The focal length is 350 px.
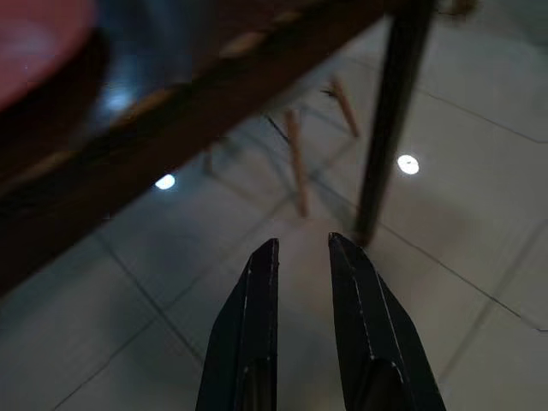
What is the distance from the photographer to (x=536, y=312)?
2.527ft

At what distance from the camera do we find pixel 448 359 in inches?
28.88

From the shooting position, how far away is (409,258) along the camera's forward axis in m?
0.866

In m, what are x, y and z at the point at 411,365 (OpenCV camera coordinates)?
(0.026, 0.030, 0.066)

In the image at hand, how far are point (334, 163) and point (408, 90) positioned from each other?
1.836 feet

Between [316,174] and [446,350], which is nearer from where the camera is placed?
[446,350]

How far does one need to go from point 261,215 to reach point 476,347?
609mm

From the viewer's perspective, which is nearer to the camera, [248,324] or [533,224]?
[248,324]

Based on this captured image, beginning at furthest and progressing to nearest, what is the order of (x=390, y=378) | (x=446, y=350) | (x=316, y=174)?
1. (x=316, y=174)
2. (x=446, y=350)
3. (x=390, y=378)

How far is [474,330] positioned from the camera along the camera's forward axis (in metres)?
0.765

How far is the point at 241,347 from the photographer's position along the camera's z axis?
0.069 m

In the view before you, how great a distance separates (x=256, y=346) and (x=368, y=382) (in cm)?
2.4

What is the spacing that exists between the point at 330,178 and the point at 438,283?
1.379 feet

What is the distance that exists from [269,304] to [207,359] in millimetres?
17

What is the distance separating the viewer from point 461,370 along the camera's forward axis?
72.0cm

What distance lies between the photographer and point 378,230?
3.028 ft

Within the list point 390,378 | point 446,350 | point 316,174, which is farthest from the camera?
point 316,174

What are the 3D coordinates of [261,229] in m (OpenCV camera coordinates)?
(-0.042, 0.068, 0.980)

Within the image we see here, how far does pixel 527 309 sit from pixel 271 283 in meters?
0.912

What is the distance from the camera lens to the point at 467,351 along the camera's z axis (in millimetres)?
740

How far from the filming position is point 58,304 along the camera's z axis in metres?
0.940

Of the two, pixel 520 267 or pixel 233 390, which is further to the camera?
pixel 520 267

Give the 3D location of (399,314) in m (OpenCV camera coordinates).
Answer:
(0.027, 0.024, 0.077)
